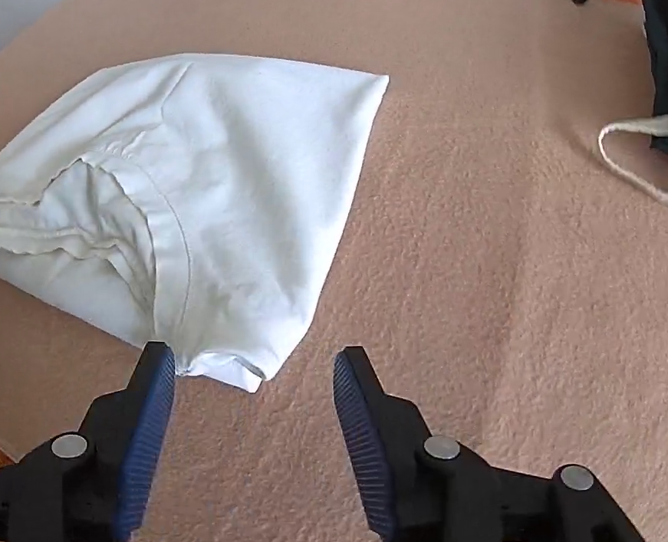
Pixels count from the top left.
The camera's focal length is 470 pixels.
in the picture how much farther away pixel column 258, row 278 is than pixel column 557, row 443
About 4.8 cm.
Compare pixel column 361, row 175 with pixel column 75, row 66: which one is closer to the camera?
Pixel column 361, row 175.
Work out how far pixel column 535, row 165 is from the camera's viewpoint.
About 23.6 cm.
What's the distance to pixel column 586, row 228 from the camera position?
About 21.4 cm.
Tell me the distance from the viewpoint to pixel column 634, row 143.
About 23.8 cm.
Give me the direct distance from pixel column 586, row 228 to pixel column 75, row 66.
About 44.5 cm.
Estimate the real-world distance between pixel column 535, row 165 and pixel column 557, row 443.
About 14.3 cm.
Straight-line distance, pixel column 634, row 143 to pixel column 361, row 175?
About 17.4 cm.
